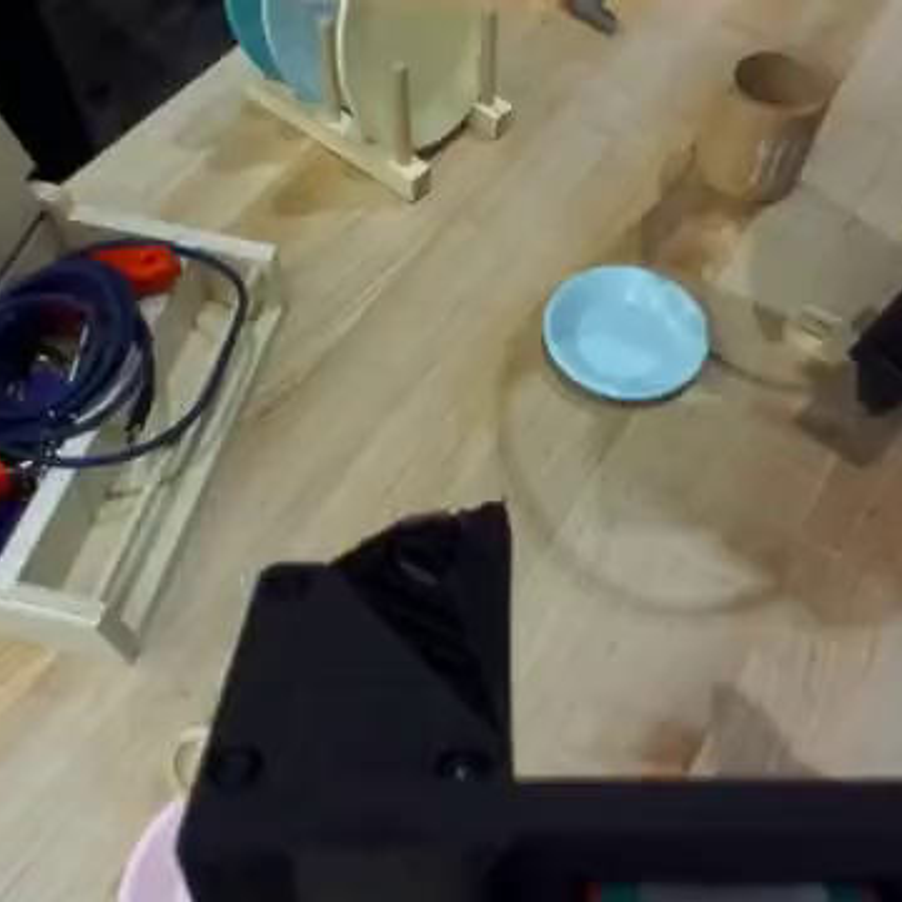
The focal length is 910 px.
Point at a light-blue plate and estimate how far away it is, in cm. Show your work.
Position in the image: (630, 336)
Opposite edges: (542, 334), (707, 334)
Span in pixels = 707 - 542 = 165 px
Actual span ≈ 8.0 cm
Depth = focal length × actual span / span in pixels = 910 × 8.0 / 165 = 44.1 cm
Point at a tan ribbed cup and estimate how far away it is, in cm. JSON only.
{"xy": [765, 119], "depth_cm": 45.3}
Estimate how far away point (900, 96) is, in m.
0.556
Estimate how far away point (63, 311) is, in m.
0.377
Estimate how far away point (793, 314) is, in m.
0.461
